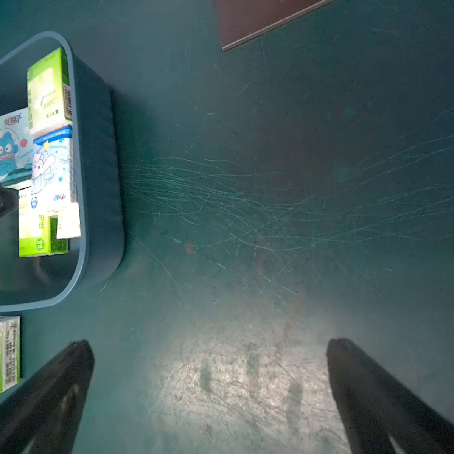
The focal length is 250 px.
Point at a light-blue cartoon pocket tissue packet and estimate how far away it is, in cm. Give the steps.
Pixel: (53, 194)
Edge pixels: (48, 133), (54, 214)
Apparent size = sqrt((54 - 48)^2 + (214 - 133)^2) = 81 px
Physical size: about 7.6 cm
Depth = focal length * physical size / apparent size = 250 * 7.6 / 81 = 23.5 cm
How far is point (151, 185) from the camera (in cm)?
26.6
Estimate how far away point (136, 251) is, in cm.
26.7
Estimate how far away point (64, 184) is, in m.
0.240
